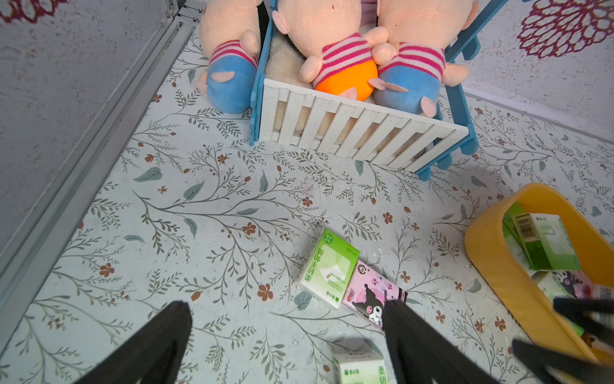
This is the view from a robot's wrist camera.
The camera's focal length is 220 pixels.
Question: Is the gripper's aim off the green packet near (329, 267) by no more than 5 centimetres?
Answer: No

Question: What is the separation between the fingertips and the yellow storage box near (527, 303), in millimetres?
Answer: 345 millimetres.

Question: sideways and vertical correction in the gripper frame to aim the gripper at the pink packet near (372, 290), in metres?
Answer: To center the pink packet near (372, 290) on the tool axis, the gripper moves 0.095 metres right and 0.127 metres down.

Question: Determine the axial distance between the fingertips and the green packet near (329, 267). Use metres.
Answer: Close to 0.128 metres.

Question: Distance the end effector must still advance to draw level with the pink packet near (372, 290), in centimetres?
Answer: About 11.6 centimetres along the axis.

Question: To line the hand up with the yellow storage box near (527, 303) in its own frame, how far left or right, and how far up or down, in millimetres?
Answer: Go 290 millimetres right and 147 millimetres down.

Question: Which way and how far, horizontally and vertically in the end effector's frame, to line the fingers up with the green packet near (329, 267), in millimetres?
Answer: Move the gripper 44 millimetres right and 105 millimetres down.

